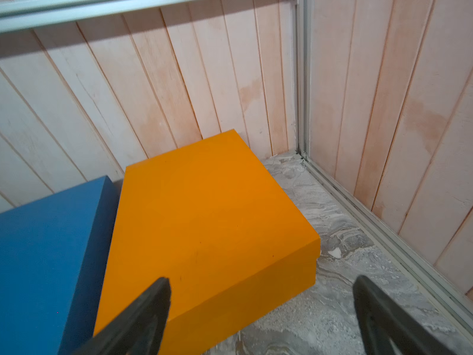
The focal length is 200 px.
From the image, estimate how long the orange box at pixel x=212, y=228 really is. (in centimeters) about 36.9 cm
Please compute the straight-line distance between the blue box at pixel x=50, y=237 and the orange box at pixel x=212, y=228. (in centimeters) about 26.3 cm
